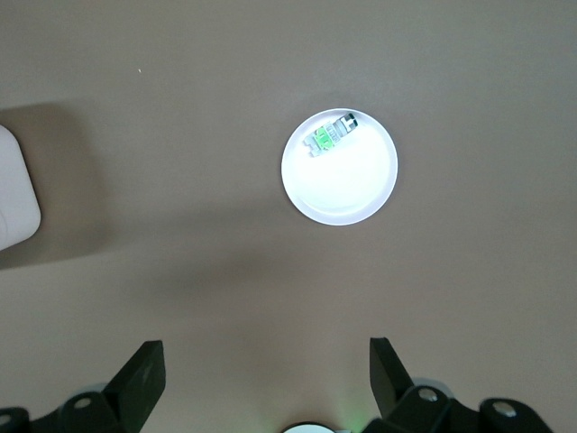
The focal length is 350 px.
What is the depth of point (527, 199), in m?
0.58
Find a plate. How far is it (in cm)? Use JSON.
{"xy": [341, 185], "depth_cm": 57.8}
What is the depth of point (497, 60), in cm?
53.9
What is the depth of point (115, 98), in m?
0.56
